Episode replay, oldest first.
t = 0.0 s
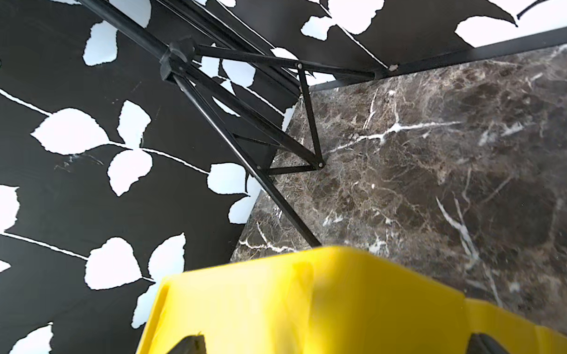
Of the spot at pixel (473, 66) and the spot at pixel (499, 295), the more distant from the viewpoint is the spot at pixel (473, 66).
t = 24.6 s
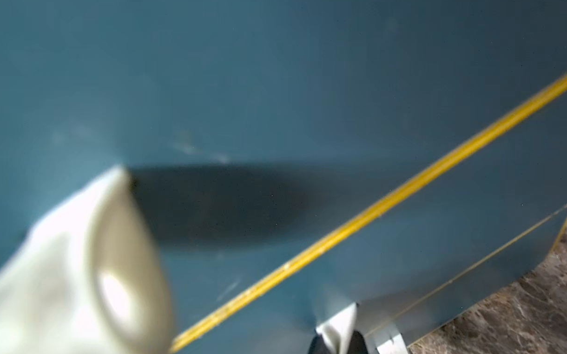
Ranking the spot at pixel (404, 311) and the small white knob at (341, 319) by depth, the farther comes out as the spot at pixel (404, 311).
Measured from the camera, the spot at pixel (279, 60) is 4.0 centimetres away.
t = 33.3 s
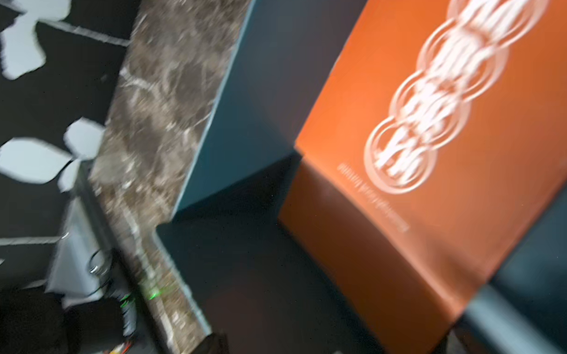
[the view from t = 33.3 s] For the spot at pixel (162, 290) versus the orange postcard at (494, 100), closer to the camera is the orange postcard at (494, 100).
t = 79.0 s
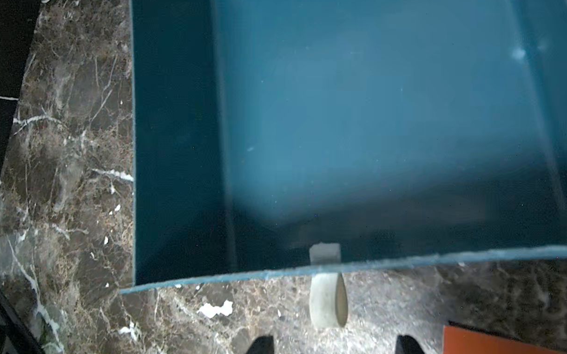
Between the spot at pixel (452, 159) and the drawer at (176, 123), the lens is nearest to the spot at pixel (452, 159).
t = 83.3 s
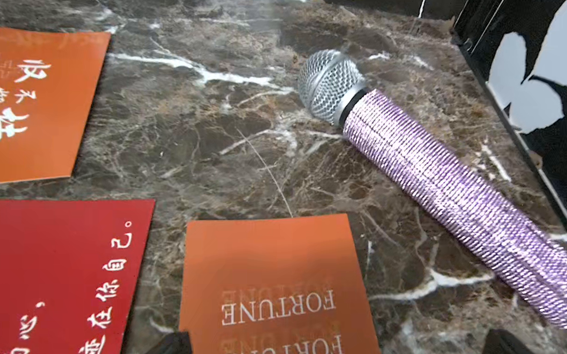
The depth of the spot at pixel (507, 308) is 18.4 centimetres.
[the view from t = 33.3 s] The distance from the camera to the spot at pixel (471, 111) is 14.5 centimetres.
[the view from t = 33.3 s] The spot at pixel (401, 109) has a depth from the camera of 17.1 centimetres.
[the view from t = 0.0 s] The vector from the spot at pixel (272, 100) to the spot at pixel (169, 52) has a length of 38.2 centimetres.
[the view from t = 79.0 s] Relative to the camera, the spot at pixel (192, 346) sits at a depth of 22.3 centimetres.
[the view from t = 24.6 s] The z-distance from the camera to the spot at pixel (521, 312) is 15.2 centimetres.
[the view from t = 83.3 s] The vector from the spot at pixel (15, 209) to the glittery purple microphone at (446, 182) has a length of 25.5 centimetres.
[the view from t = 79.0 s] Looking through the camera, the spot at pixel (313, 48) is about 17.6 centimetres away.
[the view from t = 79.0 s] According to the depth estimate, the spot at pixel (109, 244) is 30.4 centimetres from the camera.
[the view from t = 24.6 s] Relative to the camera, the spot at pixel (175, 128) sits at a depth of 4.3 centimetres.
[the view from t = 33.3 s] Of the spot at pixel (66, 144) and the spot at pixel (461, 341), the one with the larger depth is the spot at pixel (66, 144).
